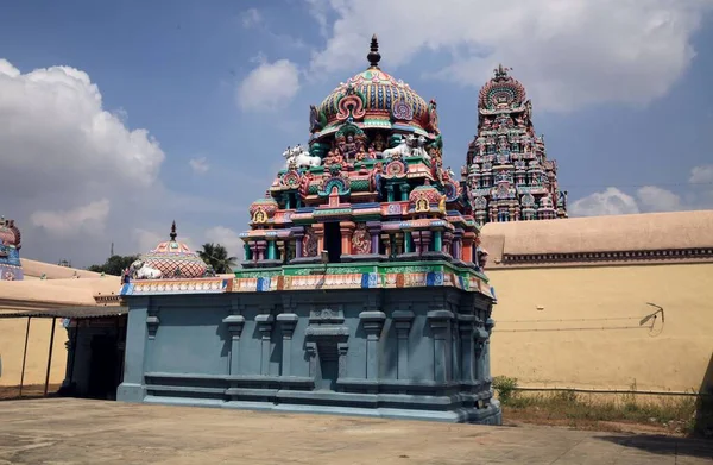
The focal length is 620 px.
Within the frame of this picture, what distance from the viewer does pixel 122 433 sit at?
12438 mm

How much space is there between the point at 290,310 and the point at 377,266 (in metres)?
2.97

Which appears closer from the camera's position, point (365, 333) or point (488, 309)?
point (365, 333)

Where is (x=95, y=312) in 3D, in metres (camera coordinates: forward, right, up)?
(21.67, -9.12, -2.78)

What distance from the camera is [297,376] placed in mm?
17562

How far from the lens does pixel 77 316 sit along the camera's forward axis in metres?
20.4

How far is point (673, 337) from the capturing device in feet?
75.7

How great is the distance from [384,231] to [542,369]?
33.8 ft

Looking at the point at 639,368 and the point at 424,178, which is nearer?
the point at 424,178

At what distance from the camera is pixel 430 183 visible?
19.6 m

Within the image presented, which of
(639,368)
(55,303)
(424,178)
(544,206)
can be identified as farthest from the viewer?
(544,206)

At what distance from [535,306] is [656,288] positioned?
4579 millimetres

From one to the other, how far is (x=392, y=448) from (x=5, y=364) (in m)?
23.0

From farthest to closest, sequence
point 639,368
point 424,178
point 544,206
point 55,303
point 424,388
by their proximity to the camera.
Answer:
1. point 544,206
2. point 55,303
3. point 639,368
4. point 424,178
5. point 424,388

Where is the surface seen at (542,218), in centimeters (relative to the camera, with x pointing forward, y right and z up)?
(5066, 1520, 117)

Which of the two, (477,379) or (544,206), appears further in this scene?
(544,206)

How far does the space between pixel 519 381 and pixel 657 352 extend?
5247 mm

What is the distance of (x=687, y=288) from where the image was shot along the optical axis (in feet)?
76.5

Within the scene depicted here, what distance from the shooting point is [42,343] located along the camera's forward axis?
28750 millimetres

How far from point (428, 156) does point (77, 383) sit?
15610 mm

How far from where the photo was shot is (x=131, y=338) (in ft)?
66.2

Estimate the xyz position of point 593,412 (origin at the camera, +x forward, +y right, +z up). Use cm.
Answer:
(2230, 853, -646)

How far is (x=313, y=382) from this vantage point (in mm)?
17234
